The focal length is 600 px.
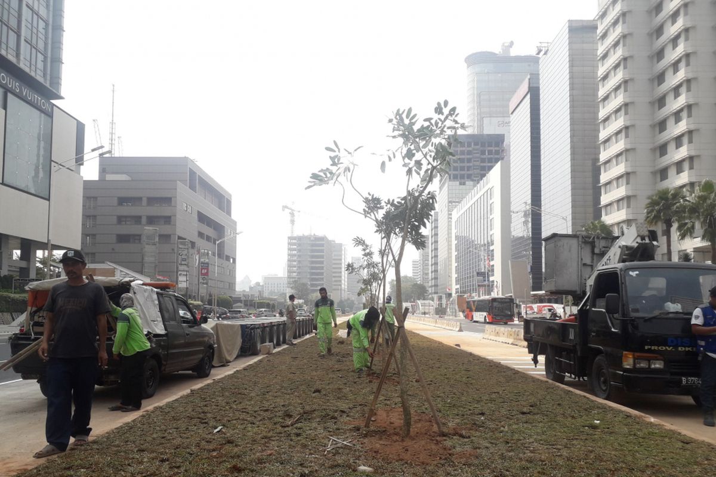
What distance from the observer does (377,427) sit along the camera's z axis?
21.9 feet

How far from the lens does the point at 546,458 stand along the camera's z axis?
5391 mm

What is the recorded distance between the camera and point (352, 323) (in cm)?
1163

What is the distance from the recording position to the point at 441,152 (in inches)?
265

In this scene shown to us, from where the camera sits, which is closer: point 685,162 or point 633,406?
point 633,406

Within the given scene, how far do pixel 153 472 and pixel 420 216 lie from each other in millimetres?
6163

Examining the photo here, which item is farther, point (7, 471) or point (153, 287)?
point (153, 287)

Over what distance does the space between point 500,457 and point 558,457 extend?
53 centimetres

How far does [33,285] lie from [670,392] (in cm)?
931

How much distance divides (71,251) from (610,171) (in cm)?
7101

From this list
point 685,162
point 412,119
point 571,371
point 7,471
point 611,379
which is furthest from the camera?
point 685,162

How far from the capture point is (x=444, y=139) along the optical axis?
6930mm

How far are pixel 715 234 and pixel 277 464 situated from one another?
137ft

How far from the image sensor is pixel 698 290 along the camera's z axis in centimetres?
862

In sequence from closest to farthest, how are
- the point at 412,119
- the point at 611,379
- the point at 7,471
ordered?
the point at 7,471
the point at 412,119
the point at 611,379

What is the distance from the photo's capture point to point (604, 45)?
2761 inches

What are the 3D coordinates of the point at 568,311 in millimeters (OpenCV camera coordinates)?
(4574, 1590, 12953)

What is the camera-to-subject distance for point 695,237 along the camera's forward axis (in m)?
50.4

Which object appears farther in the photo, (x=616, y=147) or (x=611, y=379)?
(x=616, y=147)

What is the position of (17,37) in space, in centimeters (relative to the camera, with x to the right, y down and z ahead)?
(-3099, -1828, 5422)

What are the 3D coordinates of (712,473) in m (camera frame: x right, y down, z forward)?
(2.99, 1.99, 5.04)

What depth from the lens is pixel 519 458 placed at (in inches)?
212

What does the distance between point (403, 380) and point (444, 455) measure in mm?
1091
